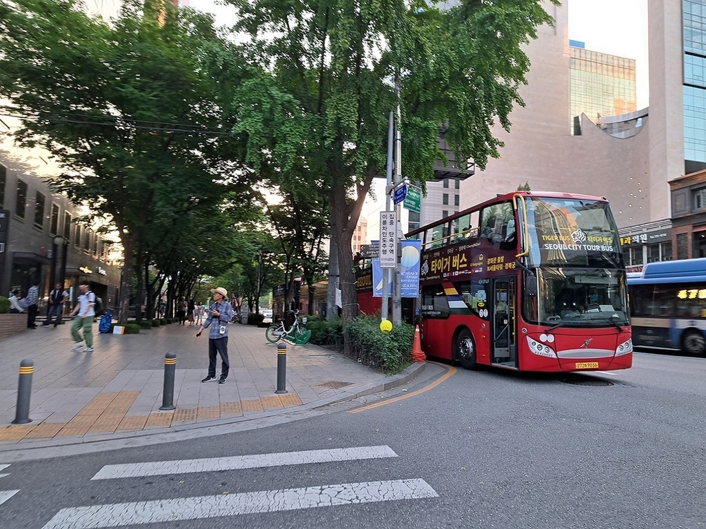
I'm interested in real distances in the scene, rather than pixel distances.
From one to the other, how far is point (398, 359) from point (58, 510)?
7.73 meters

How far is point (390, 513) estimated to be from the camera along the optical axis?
12.4ft

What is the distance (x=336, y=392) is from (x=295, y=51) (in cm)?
910

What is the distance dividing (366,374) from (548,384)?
3764mm

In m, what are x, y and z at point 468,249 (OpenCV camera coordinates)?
(2.92, -0.39, 12.24)

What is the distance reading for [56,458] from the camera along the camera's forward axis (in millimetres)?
5242

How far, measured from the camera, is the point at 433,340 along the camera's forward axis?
1385cm

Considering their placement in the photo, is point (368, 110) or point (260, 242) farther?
point (260, 242)

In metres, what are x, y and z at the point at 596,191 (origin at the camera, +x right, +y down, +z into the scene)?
(36.60, -10.92, 72.69)

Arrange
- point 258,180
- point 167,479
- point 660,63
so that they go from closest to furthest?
point 167,479, point 258,180, point 660,63

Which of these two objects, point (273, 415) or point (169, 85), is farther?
point (169, 85)

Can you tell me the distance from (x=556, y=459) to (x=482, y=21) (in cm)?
1094

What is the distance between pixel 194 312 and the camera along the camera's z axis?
146 feet

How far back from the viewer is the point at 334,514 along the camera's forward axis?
12.4 feet

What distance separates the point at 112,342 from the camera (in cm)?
1633

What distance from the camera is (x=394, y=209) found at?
13109 mm

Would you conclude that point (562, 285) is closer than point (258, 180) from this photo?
Yes

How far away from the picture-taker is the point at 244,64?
1256 cm

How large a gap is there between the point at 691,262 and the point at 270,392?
1548cm

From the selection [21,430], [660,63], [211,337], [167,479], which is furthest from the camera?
[660,63]

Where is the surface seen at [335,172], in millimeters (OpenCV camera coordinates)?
(-505, -2643, 13898)

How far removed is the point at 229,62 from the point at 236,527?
445 inches

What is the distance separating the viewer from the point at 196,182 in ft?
51.1
